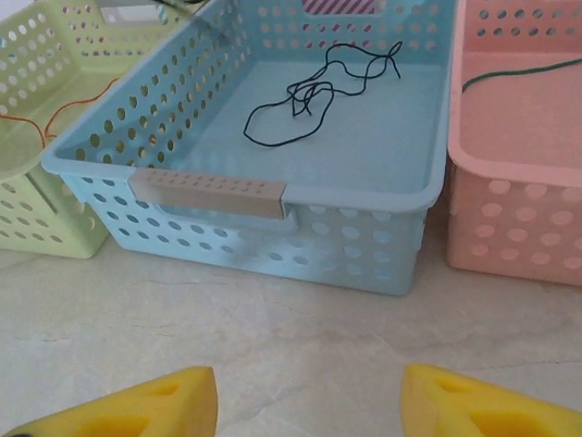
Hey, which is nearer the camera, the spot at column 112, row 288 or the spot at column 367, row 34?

spot at column 112, row 288

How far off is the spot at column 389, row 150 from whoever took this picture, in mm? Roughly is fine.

321

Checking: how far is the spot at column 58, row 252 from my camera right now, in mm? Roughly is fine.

291

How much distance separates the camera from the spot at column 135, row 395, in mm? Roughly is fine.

76

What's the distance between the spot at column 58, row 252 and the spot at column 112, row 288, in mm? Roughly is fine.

54

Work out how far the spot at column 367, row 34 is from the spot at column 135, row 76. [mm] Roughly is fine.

223

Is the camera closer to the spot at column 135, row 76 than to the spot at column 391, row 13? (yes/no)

yes

